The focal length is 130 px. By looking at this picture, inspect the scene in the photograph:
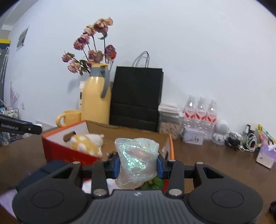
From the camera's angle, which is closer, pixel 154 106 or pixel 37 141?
pixel 37 141

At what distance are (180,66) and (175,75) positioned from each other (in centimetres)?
6.0

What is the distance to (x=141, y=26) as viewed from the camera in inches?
24.56

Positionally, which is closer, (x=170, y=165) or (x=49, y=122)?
(x=170, y=165)

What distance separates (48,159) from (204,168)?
0.363 meters

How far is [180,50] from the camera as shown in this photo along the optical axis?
0.606 meters

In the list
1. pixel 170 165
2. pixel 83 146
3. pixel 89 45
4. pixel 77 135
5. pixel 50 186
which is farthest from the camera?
pixel 89 45

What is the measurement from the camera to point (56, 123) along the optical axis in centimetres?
50.6

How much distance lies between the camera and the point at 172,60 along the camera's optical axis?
0.633m

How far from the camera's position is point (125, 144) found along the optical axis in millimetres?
125

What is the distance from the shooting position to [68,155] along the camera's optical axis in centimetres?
25.0

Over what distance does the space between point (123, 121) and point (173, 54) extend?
47.0 centimetres

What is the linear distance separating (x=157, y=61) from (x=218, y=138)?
548mm

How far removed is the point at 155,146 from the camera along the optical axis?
0.425 feet

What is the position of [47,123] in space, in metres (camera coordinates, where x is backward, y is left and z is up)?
(-1.007, 0.874, 0.009)

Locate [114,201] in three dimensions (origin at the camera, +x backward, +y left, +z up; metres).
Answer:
(-0.049, 0.011, -0.035)

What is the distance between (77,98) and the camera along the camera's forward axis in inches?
33.44
